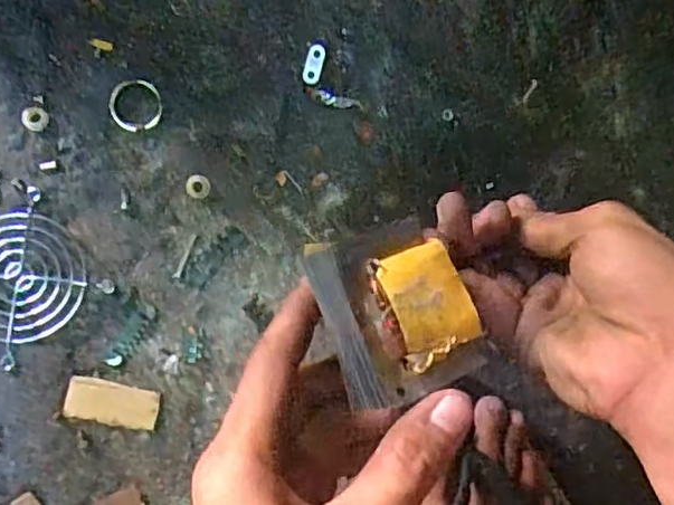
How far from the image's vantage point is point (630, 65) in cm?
47.3

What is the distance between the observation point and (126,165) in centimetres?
42.0

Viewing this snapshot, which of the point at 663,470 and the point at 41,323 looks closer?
the point at 663,470

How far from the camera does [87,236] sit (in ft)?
1.355

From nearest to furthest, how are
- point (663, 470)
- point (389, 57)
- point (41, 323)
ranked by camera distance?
point (663, 470) → point (41, 323) → point (389, 57)

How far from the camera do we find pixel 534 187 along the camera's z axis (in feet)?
1.493

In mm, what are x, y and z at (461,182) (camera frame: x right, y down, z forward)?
(81, -45, 449)

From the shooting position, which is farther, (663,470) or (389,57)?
(389,57)

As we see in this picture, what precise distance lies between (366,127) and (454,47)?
85 mm

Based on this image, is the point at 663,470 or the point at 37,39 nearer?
the point at 663,470

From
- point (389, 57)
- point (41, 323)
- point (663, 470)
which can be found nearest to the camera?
point (663, 470)

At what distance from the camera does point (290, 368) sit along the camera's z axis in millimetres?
265

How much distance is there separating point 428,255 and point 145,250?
0.211m

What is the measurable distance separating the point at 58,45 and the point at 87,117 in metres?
0.047

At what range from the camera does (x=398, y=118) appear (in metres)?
0.444

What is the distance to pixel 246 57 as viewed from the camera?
1.431ft

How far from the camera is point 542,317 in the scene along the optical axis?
302 millimetres

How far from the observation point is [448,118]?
1.480ft

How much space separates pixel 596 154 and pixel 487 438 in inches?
7.99

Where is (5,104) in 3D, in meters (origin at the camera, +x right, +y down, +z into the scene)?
(-0.198, -0.089, 0.411)

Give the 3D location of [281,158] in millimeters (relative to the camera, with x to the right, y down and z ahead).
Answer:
(-35, -60, 436)

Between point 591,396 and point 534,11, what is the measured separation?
0.299 metres

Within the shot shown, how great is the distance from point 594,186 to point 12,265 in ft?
1.214
